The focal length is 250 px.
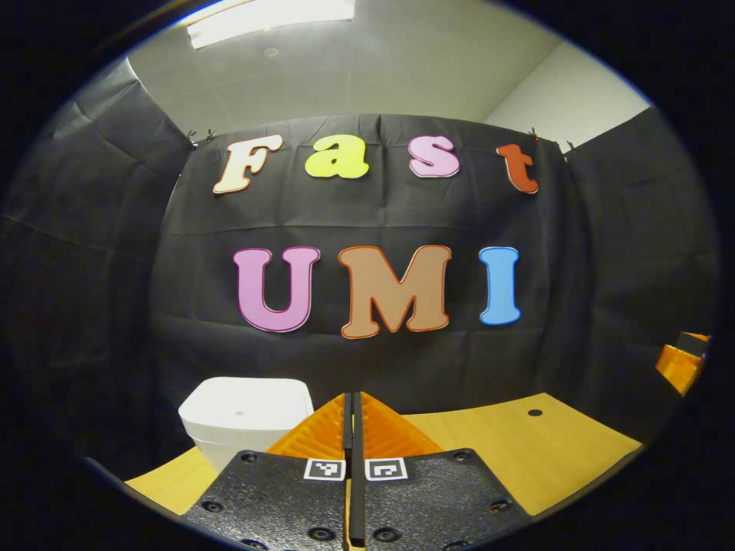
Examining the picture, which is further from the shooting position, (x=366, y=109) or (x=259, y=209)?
(x=366, y=109)

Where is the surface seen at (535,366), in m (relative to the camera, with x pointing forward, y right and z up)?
(0.629, 0.583, -0.352)

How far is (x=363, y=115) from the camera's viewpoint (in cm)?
79.9

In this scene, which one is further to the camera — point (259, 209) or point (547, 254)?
point (259, 209)

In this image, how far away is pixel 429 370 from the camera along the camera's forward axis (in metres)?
0.679

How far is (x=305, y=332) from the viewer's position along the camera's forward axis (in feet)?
2.278

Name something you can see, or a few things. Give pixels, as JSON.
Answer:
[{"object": "wooden table", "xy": [523, 448]}, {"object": "white desktop bin", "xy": [244, 413]}]

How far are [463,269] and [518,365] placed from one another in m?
0.417

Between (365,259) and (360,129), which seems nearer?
(365,259)

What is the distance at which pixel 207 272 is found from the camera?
72.0 cm

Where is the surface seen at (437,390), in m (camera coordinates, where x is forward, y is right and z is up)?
(0.673, 0.229, -0.416)

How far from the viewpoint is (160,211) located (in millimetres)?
700

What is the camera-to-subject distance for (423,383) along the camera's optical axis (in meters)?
0.677

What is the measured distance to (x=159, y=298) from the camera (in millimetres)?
687

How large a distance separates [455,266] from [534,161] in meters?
0.595

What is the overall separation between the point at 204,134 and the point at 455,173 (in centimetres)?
124.8

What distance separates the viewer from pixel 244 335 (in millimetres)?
693

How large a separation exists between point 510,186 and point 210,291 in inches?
44.12
